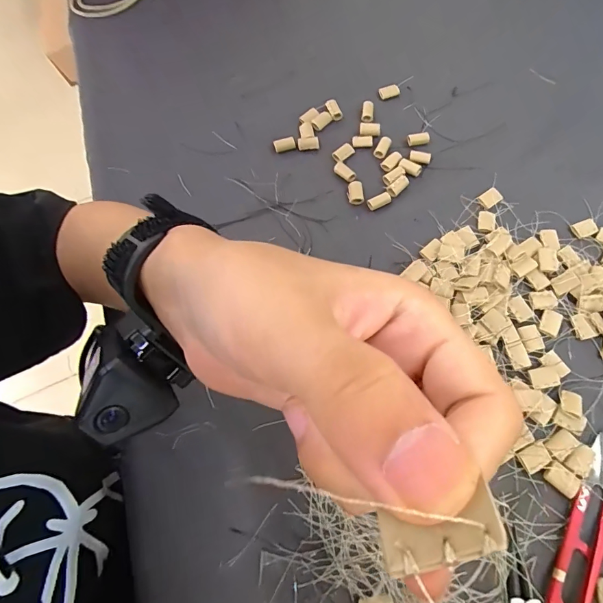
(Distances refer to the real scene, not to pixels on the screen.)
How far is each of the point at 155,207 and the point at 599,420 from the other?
0.309 m

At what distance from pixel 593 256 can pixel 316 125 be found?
28.8 cm

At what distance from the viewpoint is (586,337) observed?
0.275m

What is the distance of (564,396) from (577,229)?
0.492ft

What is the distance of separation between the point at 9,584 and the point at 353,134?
1.315 ft

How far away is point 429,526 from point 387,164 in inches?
13.75

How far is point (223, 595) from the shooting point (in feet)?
0.846

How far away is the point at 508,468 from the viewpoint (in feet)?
0.843

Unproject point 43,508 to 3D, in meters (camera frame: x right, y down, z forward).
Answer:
(-0.161, 0.131, 0.299)

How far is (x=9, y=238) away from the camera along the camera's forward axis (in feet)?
0.805

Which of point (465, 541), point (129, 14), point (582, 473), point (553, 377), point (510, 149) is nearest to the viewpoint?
point (465, 541)

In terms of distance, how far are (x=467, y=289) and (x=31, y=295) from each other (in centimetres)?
28.9

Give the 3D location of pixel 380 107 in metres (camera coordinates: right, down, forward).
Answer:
(0.087, -0.208, 0.399)

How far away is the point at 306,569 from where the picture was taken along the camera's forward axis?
0.256 meters

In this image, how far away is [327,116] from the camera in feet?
1.306

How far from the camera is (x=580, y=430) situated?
25.1cm

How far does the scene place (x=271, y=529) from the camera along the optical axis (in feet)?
0.880

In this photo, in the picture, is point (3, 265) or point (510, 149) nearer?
point (3, 265)

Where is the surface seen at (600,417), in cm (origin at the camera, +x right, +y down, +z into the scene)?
(21.4, 8.2, 25.6)

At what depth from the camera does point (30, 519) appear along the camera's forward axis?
0.293m

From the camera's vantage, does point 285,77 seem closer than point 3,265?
No

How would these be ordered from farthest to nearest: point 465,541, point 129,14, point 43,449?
point 129,14 > point 43,449 > point 465,541

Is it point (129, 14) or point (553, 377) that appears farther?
point (129, 14)
